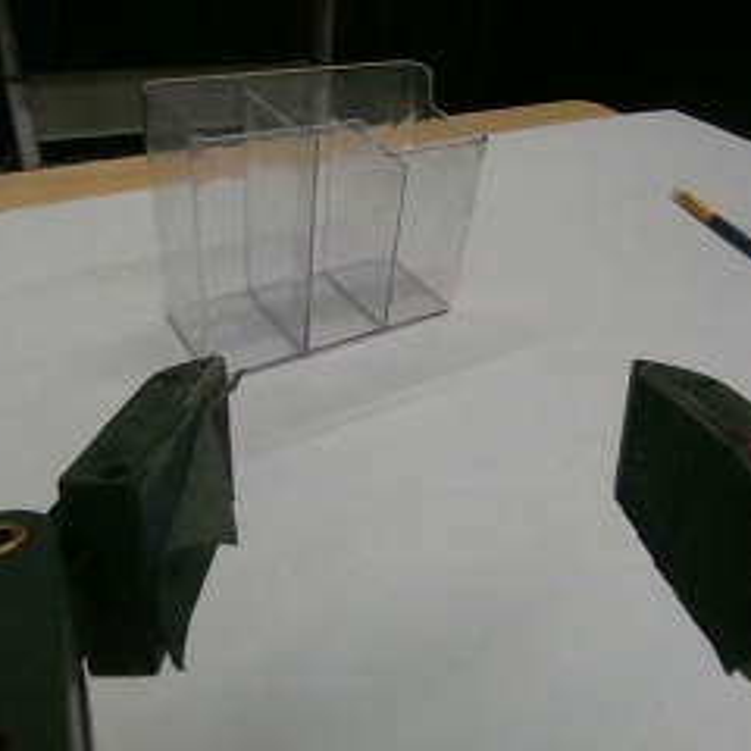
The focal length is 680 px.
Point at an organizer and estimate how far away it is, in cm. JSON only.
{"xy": [311, 164], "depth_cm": 23.9}
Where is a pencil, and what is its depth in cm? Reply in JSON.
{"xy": [689, 201], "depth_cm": 46.2}
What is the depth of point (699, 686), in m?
0.194
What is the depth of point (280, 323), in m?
0.278
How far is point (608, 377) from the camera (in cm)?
30.6
